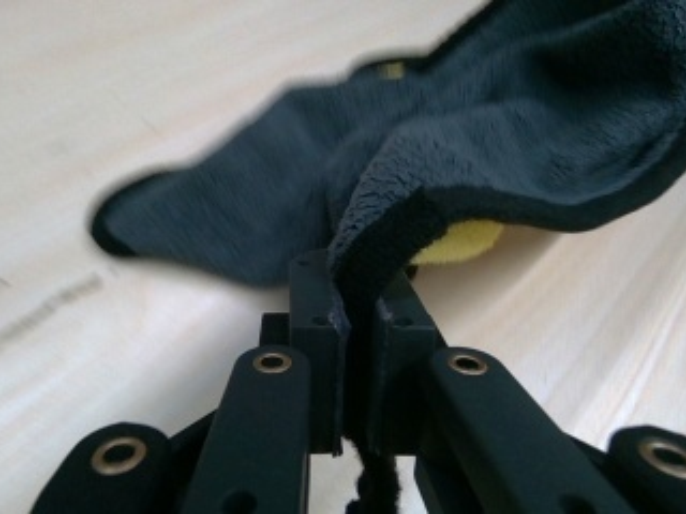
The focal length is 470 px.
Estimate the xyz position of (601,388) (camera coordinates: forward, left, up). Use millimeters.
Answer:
(195, -102, -53)

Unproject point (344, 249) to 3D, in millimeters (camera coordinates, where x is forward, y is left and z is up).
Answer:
(103, 0, 2)

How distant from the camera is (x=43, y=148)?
0.219 meters

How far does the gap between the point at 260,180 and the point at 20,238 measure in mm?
108

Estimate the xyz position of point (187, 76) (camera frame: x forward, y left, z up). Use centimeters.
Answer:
(26.5, 9.1, 10.6)

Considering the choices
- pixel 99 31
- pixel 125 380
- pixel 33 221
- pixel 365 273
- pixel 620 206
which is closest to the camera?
pixel 365 273

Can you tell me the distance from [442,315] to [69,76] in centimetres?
24.1

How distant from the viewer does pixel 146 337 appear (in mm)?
174

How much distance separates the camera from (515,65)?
21.7 centimetres

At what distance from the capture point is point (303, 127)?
0.233 m

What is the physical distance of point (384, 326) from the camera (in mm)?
81

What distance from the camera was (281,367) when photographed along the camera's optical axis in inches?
2.81

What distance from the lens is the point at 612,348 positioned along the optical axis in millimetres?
206

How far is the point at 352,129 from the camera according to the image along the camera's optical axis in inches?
9.19

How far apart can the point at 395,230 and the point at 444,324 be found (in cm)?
10.9

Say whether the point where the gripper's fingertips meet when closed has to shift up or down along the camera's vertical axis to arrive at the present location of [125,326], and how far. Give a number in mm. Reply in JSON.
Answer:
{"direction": "down", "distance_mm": 20}

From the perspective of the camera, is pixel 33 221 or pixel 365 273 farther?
pixel 33 221

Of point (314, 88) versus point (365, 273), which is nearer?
point (365, 273)

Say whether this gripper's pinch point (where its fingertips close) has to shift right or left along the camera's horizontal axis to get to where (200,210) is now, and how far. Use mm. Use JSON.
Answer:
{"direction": "left", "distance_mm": 63}

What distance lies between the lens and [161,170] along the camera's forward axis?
0.222 metres

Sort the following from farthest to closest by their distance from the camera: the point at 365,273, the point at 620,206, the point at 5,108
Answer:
the point at 5,108, the point at 620,206, the point at 365,273

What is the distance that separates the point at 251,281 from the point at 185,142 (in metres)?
0.092

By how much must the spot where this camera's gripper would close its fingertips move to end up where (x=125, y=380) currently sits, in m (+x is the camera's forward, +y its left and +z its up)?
(0.050, 0.079, -0.038)

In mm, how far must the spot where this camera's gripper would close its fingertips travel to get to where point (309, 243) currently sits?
91

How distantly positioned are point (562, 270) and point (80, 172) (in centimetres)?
23.4

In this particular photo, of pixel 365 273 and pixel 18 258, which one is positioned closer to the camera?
pixel 365 273

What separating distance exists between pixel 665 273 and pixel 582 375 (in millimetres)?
80
